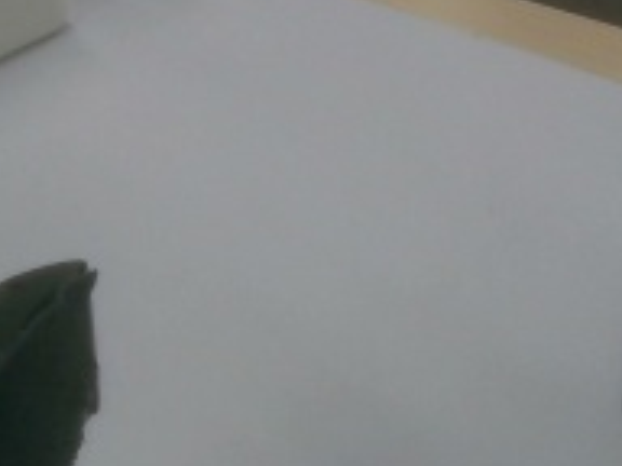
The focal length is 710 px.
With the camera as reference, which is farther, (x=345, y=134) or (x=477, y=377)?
(x=345, y=134)

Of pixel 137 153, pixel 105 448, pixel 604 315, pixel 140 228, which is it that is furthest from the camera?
pixel 137 153

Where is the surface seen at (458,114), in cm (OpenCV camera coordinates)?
(7.2, -5.8, 34.7)

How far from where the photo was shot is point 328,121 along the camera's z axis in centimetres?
34.6

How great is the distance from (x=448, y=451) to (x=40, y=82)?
291 mm

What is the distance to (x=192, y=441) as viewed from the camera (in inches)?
8.77

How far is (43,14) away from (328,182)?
21.5 centimetres

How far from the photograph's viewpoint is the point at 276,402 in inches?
9.15

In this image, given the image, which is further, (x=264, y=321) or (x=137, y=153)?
(x=137, y=153)

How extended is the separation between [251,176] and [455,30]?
0.167 metres

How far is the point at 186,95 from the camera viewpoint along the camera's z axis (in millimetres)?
368

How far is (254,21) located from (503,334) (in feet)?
0.849

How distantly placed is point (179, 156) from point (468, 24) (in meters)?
0.227

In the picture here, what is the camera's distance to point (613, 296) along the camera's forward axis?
0.261 m

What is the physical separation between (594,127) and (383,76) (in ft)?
0.355

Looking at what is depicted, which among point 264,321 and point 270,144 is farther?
point 270,144

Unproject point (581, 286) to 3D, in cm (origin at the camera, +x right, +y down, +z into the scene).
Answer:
(10.1, 2.0, 26.5)

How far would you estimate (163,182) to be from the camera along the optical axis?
316 mm

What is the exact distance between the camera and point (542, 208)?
297 mm

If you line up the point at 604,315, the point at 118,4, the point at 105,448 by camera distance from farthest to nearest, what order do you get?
the point at 118,4 → the point at 604,315 → the point at 105,448

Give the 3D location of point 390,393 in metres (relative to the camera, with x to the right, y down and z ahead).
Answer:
(0.026, 0.053, 0.234)

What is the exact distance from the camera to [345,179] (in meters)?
0.315

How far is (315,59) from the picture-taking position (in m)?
0.388
